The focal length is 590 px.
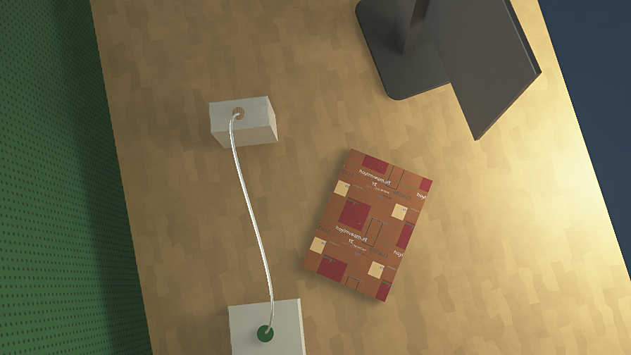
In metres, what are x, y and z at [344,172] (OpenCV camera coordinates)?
(0.054, -0.009, 1.115)

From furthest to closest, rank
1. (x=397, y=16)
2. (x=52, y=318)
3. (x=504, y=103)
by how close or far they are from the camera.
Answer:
(x=397, y=16) > (x=52, y=318) > (x=504, y=103)

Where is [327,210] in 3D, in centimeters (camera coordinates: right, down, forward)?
(2.2, 6.1, 110.4)

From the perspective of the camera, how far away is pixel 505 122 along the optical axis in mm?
1127

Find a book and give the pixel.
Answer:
(367, 225)

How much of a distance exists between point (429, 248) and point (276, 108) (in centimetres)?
39.4

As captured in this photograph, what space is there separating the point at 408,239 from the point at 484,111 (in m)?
0.31

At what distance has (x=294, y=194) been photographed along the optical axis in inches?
44.16

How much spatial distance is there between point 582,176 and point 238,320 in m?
0.69

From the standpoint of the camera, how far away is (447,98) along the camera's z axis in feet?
3.74

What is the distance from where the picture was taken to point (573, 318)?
1.06 m

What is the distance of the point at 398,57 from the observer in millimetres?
1150

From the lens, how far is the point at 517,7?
116.7 centimetres

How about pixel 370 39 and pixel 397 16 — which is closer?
pixel 397 16

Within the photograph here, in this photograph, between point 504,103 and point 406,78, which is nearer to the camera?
point 504,103

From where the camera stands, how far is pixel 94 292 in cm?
109.7

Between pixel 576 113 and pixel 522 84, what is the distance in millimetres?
1373

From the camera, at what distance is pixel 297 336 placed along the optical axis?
1.03 m
